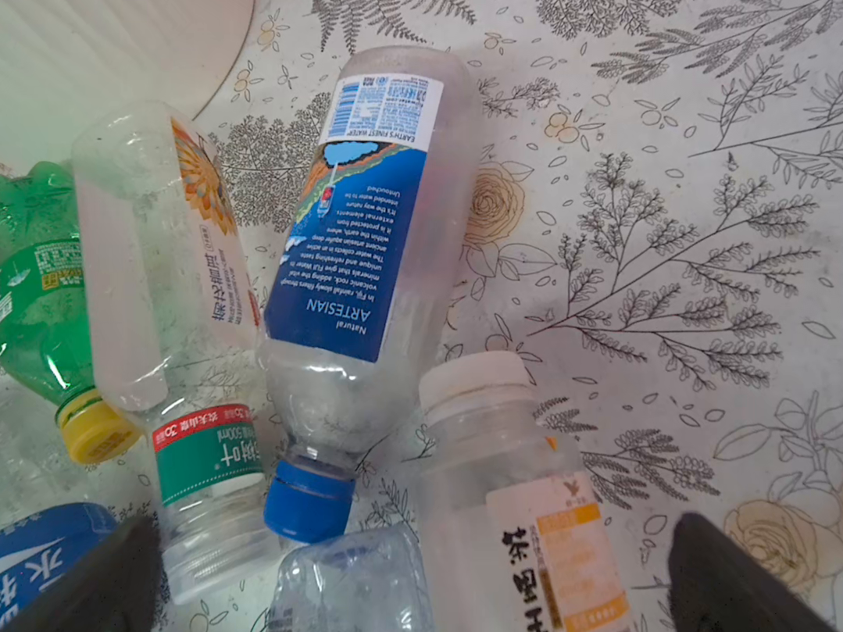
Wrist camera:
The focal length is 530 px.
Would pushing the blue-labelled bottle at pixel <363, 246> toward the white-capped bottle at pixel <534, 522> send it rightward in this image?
yes
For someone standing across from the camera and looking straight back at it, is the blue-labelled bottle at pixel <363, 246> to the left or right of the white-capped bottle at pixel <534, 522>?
right
